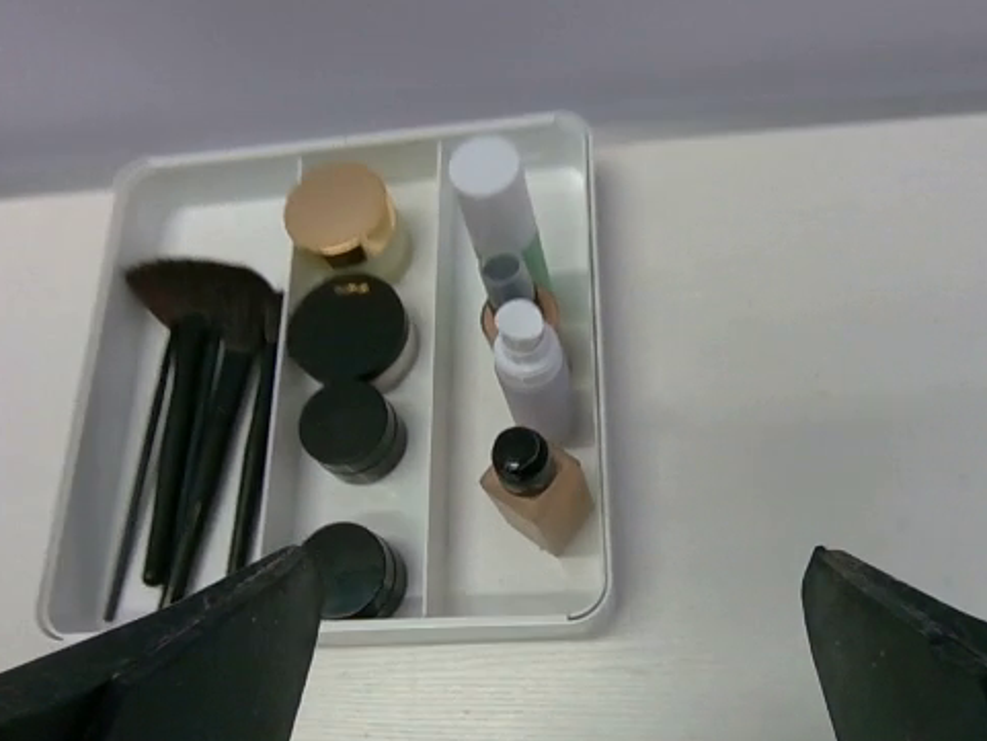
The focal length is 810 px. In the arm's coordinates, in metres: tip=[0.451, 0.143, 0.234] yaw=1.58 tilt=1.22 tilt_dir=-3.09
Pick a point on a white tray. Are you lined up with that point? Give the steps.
White tray: at (485, 583)
Where the gripper would land if lowered vertically: (625, 680)
Offset right in the image: about -0.065 m
Offset up in the image: about 0.045 m
Image right, in the arm's axes = (cos(yaw), sin(yaw)) = (cos(1.58), sin(1.58)) = (-0.009, 1.000)
Image up, in the arm's axes = (-sin(yaw), cos(yaw)) = (-1.000, -0.009)
Move = offset right * image right + offset up * image up = -0.065 * (-0.009, 1.000) + 0.045 * (-1.000, -0.009) = (-0.044, -0.065) m
Target = tip + move = (0.451, 0.143) + (-0.044, -0.065) = (0.407, 0.078) m
Length of the move = sqrt((-0.044)^2 + (-0.065)^2) = 0.078 m
Lined up (within 0.02 m)? 0.078 >= 0.02, so no
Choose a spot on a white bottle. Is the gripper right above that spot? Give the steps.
White bottle: at (530, 354)
Where the gripper would land if lowered vertically: (625, 680)
Offset right in the image: about -0.029 m
Offset up in the image: about 0.116 m
Image right, in the arm's axes = (cos(yaw), sin(yaw)) = (cos(1.58), sin(1.58)) = (-0.009, 1.000)
Image up, in the arm's axes = (-sin(yaw), cos(yaw)) = (-1.000, -0.009)
Move = offset right * image right + offset up * image up = -0.029 * (-0.009, 1.000) + 0.116 * (-1.000, -0.009) = (-0.116, -0.030) m
Target = tip + move = (0.451, 0.143) + (-0.116, -0.030) = (0.335, 0.113) m
Length of the move = sqrt((-0.116)^2 + (-0.030)^2) = 0.120 m
Lined up (within 0.02 m)? 0.120 >= 0.02, so no
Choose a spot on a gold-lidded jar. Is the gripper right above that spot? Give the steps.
Gold-lidded jar: at (343, 218)
Where the gripper would land if lowered vertically: (625, 680)
Offset right in the image: about -0.136 m
Offset up in the image: about 0.226 m
Image right, in the arm's axes = (cos(yaw), sin(yaw)) = (cos(1.58), sin(1.58)) = (-0.009, 1.000)
Image up, in the arm's axes = (-sin(yaw), cos(yaw)) = (-1.000, -0.009)
Move = offset right * image right + offset up * image up = -0.136 * (-0.009, 1.000) + 0.226 * (-1.000, -0.009) = (-0.225, -0.138) m
Target = tip + move = (0.451, 0.143) + (-0.225, -0.138) = (0.226, 0.005) m
Length of the move = sqrt((-0.225)^2 + (-0.138)^2) = 0.264 m
Lined up (within 0.02 m)? 0.264 >= 0.02, so no
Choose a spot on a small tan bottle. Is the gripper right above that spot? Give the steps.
Small tan bottle: at (534, 481)
Where the gripper would land if lowered vertically: (625, 680)
Offset right in the image: about -0.027 m
Offset up in the image: about 0.066 m
Image right, in the arm's axes = (cos(yaw), sin(yaw)) = (cos(1.58), sin(1.58)) = (-0.009, 1.000)
Image up, in the arm's axes = (-sin(yaw), cos(yaw)) = (-1.000, -0.009)
Move = offset right * image right + offset up * image up = -0.027 * (-0.009, 1.000) + 0.066 * (-1.000, -0.009) = (-0.066, -0.028) m
Target = tip + move = (0.451, 0.143) + (-0.066, -0.028) = (0.385, 0.115) m
Length of the move = sqrt((-0.066)^2 + (-0.028)^2) = 0.072 m
Lined up (within 0.02 m)? 0.072 >= 0.02, so no
